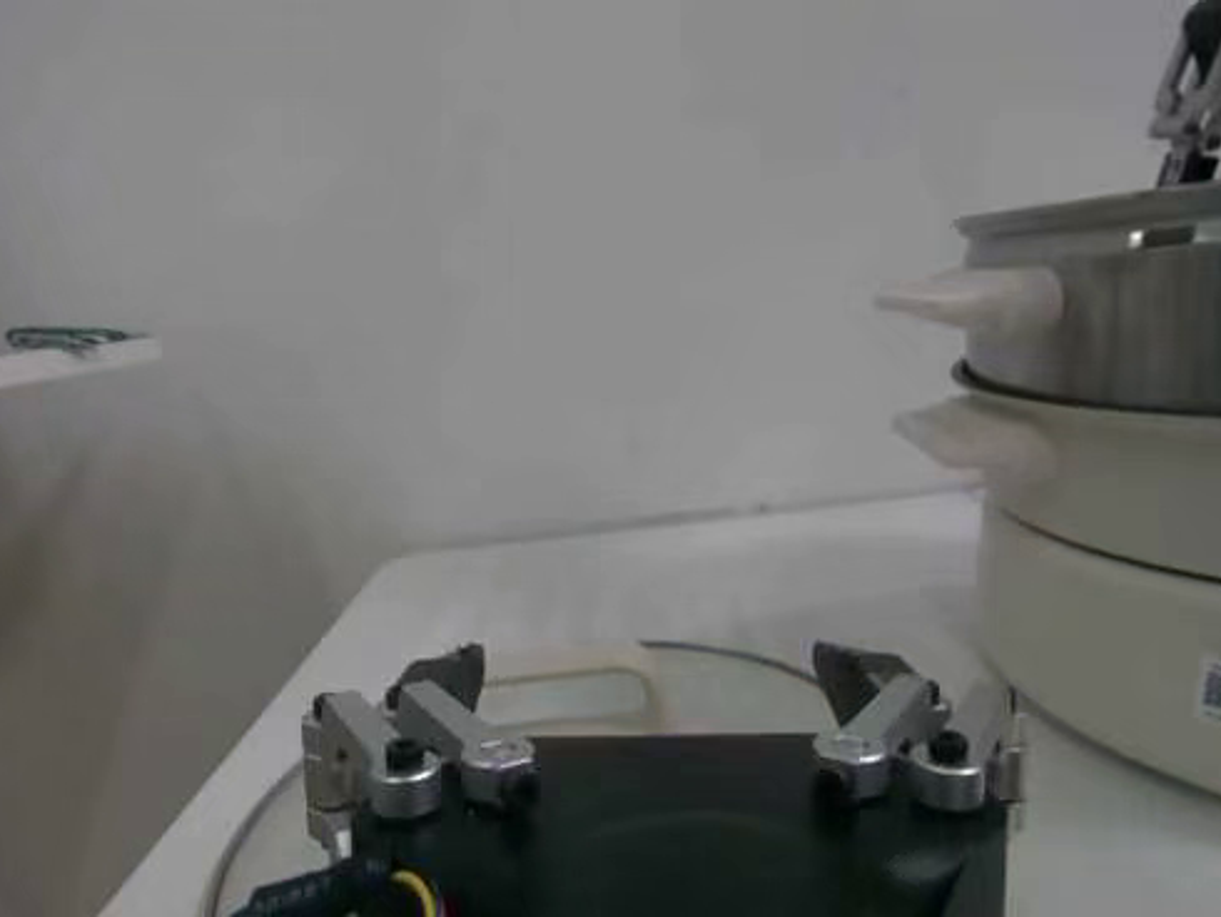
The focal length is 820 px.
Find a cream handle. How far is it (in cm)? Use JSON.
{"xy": [1002, 300], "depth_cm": 30.6}
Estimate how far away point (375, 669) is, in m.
0.491
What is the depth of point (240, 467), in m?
0.703
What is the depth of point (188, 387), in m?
0.687
